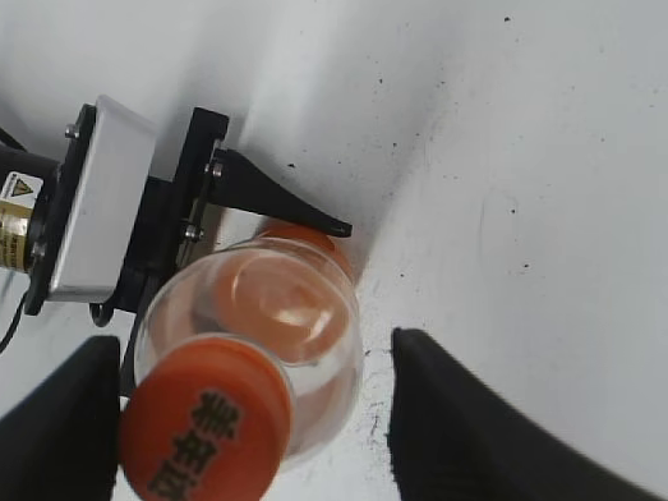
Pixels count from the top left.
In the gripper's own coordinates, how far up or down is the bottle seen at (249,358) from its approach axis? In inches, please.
0.3 in up
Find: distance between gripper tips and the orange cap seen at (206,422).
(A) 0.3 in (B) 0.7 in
B
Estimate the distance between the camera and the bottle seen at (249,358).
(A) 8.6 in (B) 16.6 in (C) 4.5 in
C
